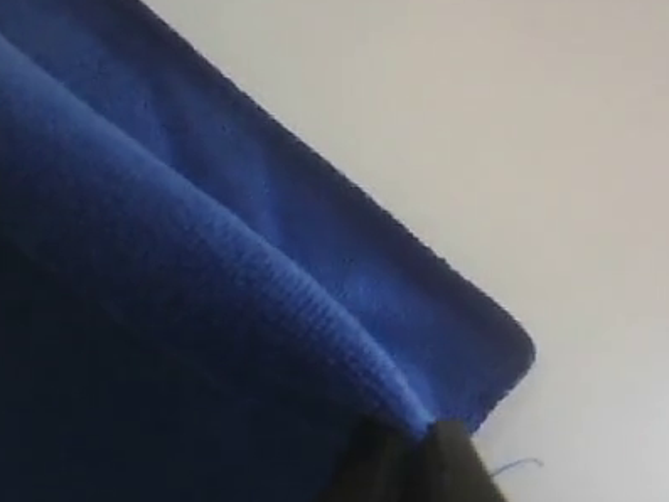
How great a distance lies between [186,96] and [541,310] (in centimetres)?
10.7

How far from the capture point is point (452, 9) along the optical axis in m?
0.248

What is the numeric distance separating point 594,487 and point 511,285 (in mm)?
55

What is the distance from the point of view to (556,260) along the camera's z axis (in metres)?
0.224

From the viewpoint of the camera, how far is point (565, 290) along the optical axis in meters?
0.221

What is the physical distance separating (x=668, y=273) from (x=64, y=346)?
16.1 centimetres

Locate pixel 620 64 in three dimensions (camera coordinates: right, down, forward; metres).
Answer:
(0.091, -0.059, 0.258)

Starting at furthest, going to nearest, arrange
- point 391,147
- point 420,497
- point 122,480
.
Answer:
point 391,147 > point 122,480 > point 420,497

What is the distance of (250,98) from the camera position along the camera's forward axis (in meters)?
0.214

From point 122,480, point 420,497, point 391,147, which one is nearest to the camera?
point 420,497

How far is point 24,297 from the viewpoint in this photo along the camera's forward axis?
0.186 m

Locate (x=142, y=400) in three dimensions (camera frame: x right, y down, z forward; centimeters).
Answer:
(-4.1, 3.2, 18.3)

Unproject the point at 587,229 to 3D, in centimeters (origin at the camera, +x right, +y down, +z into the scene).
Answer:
(7.2, -0.6, 23.0)

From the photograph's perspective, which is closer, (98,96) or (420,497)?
(420,497)

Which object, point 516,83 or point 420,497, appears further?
point 516,83

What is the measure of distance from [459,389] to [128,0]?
0.129 m

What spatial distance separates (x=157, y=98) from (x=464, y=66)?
88 mm

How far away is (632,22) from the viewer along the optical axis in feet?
0.874

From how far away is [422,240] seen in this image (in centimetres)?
21.5

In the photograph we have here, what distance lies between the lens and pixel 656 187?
0.243 metres

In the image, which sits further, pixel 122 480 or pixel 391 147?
pixel 391 147

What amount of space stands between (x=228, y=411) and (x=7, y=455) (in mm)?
45

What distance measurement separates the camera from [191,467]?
0.181 m
